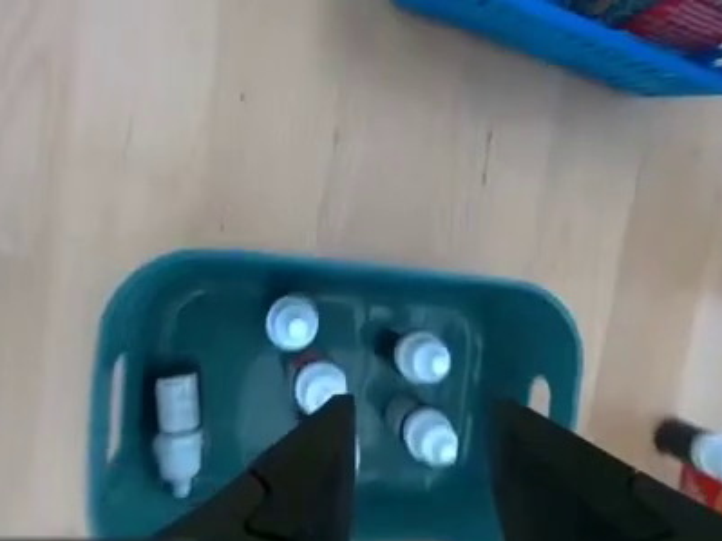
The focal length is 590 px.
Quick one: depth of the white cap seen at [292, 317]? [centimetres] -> Approximately 19.4 centimetres
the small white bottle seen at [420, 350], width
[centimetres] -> Approximately 2.1 centimetres
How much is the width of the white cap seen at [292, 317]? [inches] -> Approximately 0.7 inches
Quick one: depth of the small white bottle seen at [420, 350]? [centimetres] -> Approximately 20.7 centimetres
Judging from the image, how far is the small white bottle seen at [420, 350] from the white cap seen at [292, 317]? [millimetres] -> Approximately 47 millimetres
